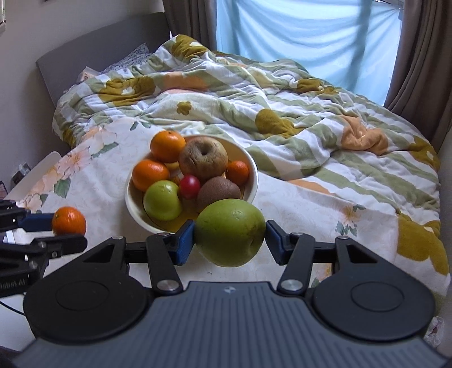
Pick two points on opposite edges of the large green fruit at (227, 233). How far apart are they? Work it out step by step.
True size ≈ 4.5 cm
Endpoints: (212, 263), (245, 201)
Size in pixels = √((245 - 212)² + (263 - 201)²) = 70 px
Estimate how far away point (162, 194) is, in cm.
24.8
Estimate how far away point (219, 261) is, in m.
0.12
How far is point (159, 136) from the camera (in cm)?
30.6
